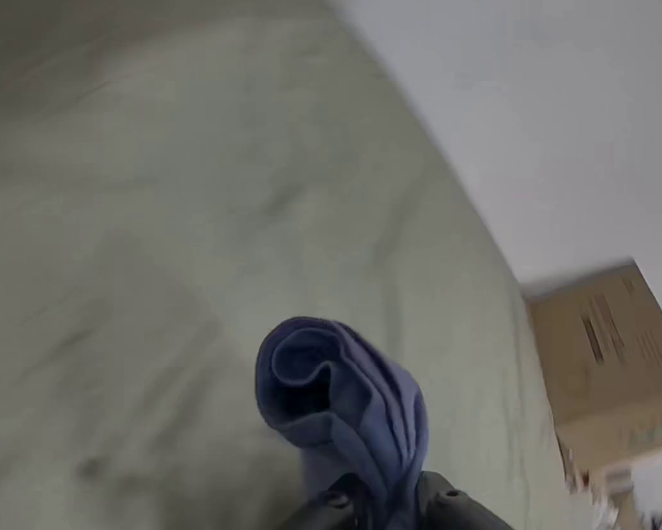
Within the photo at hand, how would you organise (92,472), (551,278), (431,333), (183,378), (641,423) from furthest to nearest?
(551,278), (641,423), (431,333), (183,378), (92,472)

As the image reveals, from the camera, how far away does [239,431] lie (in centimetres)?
19.7

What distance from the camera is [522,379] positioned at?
786mm

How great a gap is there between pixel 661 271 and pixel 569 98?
0.85 m

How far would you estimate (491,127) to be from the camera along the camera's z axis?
97.3 centimetres

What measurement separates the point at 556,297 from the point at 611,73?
35.01 inches

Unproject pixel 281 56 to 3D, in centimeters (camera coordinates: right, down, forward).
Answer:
(-8.2, -31.3, 49.6)

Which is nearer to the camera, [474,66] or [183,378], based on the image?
[183,378]

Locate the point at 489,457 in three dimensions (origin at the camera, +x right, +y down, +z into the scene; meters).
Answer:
(0.225, 0.275, 0.436)

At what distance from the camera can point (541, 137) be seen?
946 mm

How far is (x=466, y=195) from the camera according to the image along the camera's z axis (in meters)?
1.13

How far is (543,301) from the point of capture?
1.30m

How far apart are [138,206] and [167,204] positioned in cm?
2.3

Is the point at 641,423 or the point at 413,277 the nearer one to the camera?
the point at 413,277

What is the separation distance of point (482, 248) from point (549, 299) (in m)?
0.56

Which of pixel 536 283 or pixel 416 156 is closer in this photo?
pixel 416 156

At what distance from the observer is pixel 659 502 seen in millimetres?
1630

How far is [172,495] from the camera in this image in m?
0.15

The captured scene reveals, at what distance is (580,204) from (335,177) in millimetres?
1018

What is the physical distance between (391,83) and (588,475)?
1.66m

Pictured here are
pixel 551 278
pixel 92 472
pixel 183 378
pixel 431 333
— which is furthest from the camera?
pixel 551 278

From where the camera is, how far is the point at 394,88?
971mm

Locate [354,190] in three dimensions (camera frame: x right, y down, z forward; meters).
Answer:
(0.029, -0.098, 0.473)
